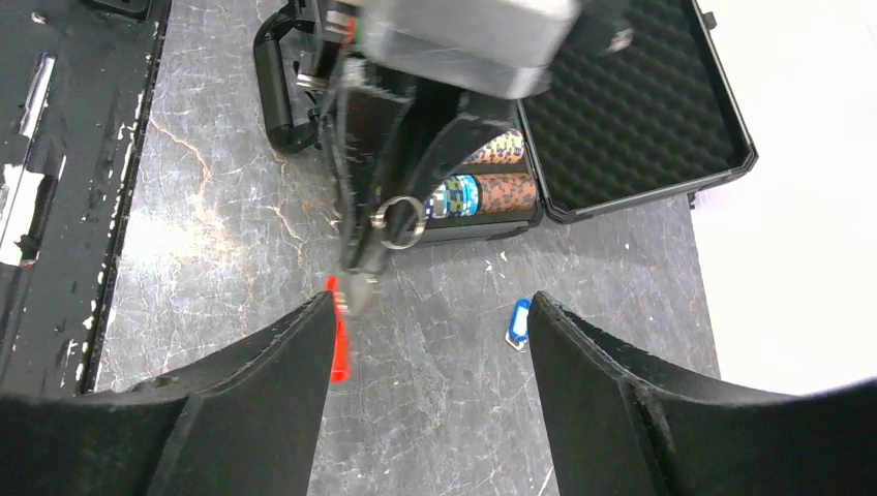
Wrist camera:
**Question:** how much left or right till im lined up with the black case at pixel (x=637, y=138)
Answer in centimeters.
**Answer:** Right 21.9 centimeters

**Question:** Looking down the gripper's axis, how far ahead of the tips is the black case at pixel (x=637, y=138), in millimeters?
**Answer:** 315 millimeters

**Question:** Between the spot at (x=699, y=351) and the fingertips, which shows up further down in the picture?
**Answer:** The spot at (x=699, y=351)

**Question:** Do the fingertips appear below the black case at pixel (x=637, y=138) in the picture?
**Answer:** Yes

